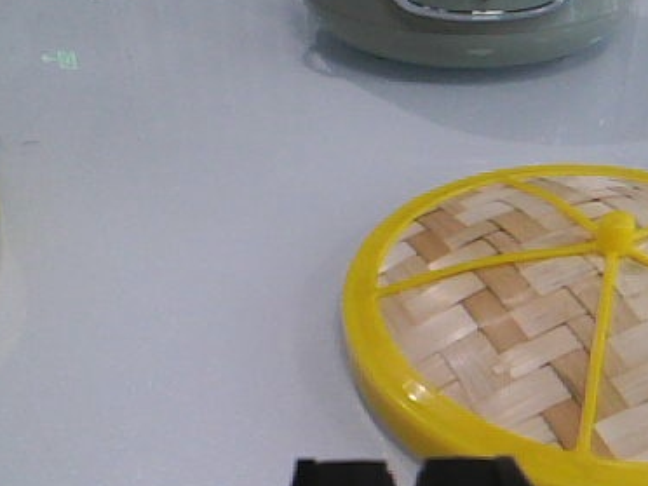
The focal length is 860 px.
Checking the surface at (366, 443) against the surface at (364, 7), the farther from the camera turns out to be the surface at (364, 7).
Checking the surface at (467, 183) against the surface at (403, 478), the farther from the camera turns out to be the surface at (467, 183).
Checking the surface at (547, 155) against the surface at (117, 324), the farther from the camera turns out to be the surface at (547, 155).
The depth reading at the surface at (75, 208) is 46 cm.
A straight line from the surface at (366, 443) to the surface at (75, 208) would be 23 cm long.
